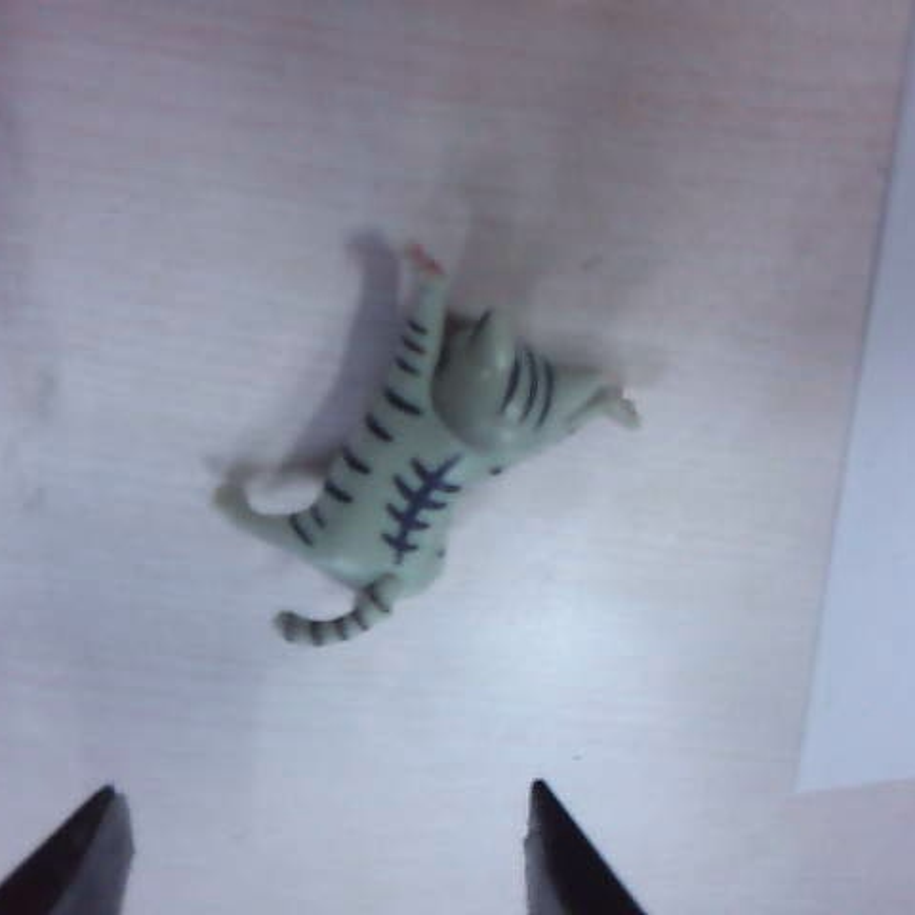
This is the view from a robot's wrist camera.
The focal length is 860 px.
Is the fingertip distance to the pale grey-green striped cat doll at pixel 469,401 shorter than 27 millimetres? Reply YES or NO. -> NO
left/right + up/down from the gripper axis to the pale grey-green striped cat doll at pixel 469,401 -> right: 15 millimetres / up: 28 millimetres
